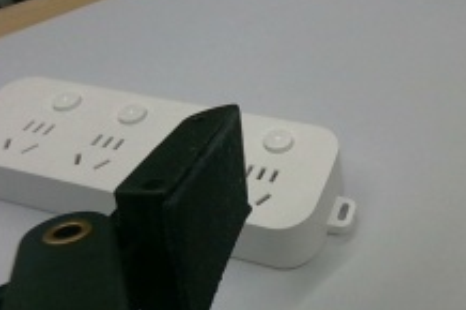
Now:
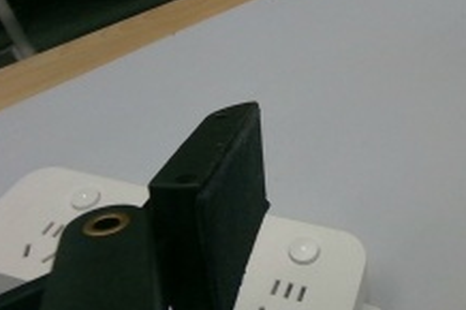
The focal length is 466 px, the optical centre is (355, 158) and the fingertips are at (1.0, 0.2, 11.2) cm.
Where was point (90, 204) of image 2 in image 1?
[71, 106]
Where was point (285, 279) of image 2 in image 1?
[258, 164]
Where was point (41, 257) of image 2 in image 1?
[22, 149]
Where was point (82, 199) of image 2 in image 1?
[63, 102]
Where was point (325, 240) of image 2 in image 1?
[299, 132]
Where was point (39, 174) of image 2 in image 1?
[20, 83]
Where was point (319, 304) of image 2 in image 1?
[290, 184]
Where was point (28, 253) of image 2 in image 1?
[9, 145]
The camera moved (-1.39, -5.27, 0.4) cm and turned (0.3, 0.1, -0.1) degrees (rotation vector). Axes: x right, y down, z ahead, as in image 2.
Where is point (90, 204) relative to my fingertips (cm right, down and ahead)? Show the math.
Match in image 1: (71, 106)
Lens distortion: small
Without the rotation = (71, 106) rotated by (-0.3, -0.1, 0.1) degrees = (70, 108)
Parallax in y = 108 - 204 = -96 px
Pixels from centre = 108 - 158 = -50 px
Depth = (focal length * move down - pixels from centre * move ahead) / parallax = (466 * (-5.27) - (-50) * 0.4) / (-96) = (-2455.82 - (-20)) / (-96) = -2435.82 / (-96) = 25.4 cm
Right of the camera = (x - centre x) * depth / focal length = (90 - 355) * 25.4 / 466 = -14.4 cm
Down from the camera = (y - centre y) * depth / focal length = (204 - 158) * 25.4 / 466 = 2.5 cm
From the fingertips = (right, down, depth) - fingertips = (-14.4, 2.5, 25.4) - (1.0, 0.2, 11.2) = (-15.4, 2.3, 14.2) cm
Between the fingers? no
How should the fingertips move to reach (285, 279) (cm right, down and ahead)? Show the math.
Match in image 1: (258, 164)
Lens distortion: small
Without the rotation = (258, 164) rotated by (-0.3, -0.1, 0.1) degrees = (257, 166)
Parallax in y = 166 - 279 = -113 px
Pixels from centre = 166 - 158 = 8 px
Depth = (focal length * move down - pixels from centre * move ahead) / parallax = (466 * (-5.27) - 8 * 0.4) / (-113) = (-2455.82 - 3.2) / (-113) = -2459.02 / (-113) = 21.8 cm
Right of the camera = (x - centre x) * depth / focal length = (285 - 355) * 21.8 / 466 = -3.3 cm
Down from the camera = (y - centre y) * depth / focal length = (279 - 158) * 21.8 / 466 = 5.7 cm
From the fingertips = (right, down, depth) - fingertips = (-3.3, 5.7, 21.8) - (1.0, 0.2, 11.2) = (-4.3, 5.5, 10.6) cm
Between the fingers? no
